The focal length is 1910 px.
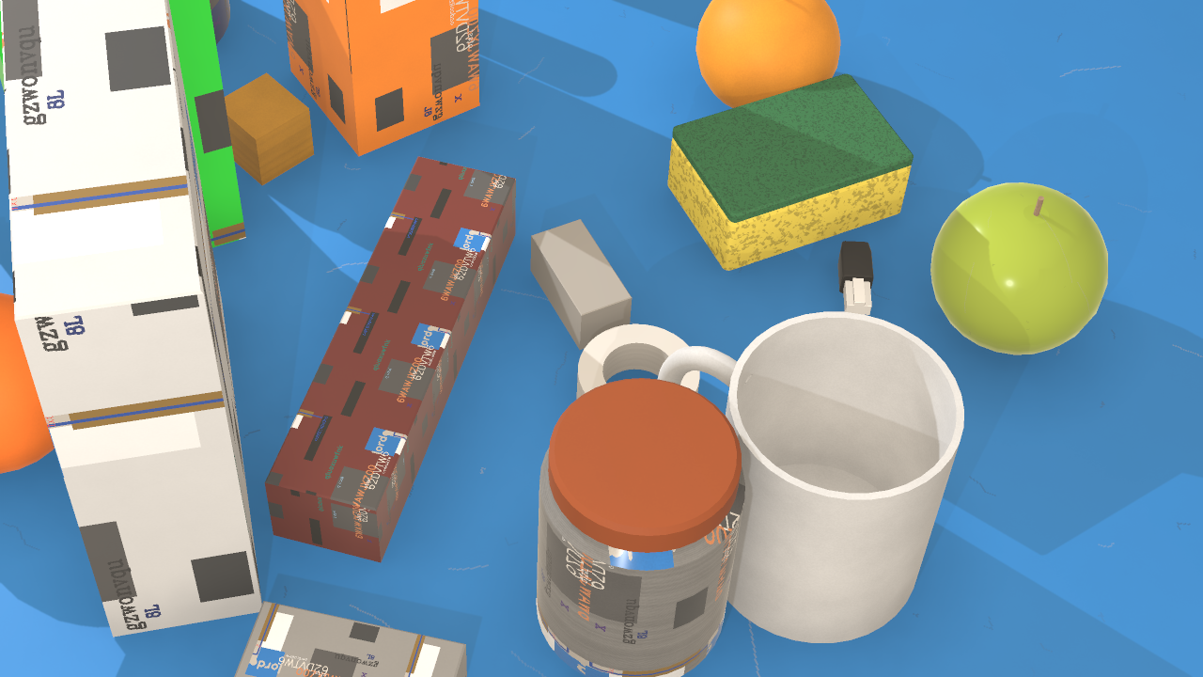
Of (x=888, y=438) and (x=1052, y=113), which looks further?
(x=1052, y=113)

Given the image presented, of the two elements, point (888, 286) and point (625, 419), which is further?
point (888, 286)

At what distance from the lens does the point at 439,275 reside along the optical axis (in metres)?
0.844

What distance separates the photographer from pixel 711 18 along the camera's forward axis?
939 mm

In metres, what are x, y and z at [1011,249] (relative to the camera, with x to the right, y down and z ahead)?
(0.178, -0.039, 0.830)

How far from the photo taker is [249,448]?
2.723ft

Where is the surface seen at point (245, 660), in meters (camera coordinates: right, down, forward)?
(-0.137, 0.124, 0.735)

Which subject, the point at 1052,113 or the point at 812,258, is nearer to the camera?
the point at 812,258

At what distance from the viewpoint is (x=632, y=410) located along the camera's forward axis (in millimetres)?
710

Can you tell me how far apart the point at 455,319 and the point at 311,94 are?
19.7 centimetres

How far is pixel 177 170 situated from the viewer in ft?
2.153

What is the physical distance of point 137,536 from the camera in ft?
2.358

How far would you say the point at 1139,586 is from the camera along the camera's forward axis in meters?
0.804

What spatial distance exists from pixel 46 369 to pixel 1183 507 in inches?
19.01

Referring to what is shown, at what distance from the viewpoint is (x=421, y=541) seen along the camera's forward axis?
2.636 feet

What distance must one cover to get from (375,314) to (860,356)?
0.211 metres

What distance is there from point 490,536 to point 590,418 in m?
0.121

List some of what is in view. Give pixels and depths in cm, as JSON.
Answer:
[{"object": "jar", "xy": [637, 529], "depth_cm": 67.8}, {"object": "sponge", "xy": [788, 170], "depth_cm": 89.2}]
